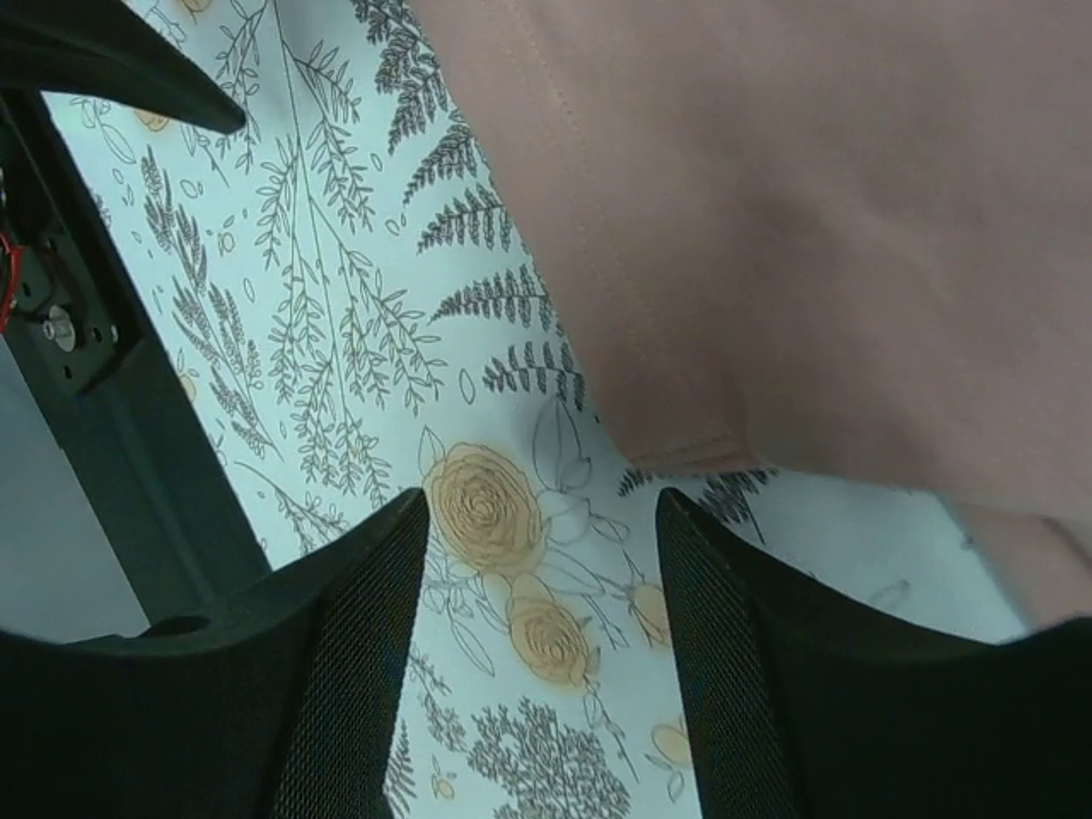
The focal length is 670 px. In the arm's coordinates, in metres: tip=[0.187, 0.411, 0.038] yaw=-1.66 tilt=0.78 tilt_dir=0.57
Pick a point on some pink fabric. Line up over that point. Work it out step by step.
Pink fabric: at (802, 217)
Where the gripper would land: (584, 475)
Error right in the picture ~ 0.048 m
Error up in the picture ~ 0.060 m
Picture right, in the arm's axes = (cos(yaw), sin(yaw)) = (cos(-1.66), sin(-1.66)) = (-0.089, -0.996)
Picture up, in the arm's axes = (-sin(yaw), cos(yaw)) = (0.996, -0.089)
Move = error right * picture right + error up * picture up = 0.048 * (-0.089, -0.996) + 0.060 * (0.996, -0.089) = (0.055, -0.053) m
Goal = tip + move = (0.187, 0.411) + (0.055, -0.053) = (0.242, 0.358) m
Distance to move = sqrt(0.055**2 + (-0.053)**2) = 0.076 m
Lined up to begin with (within 0.02 m)? 0.076 >= 0.02, so no
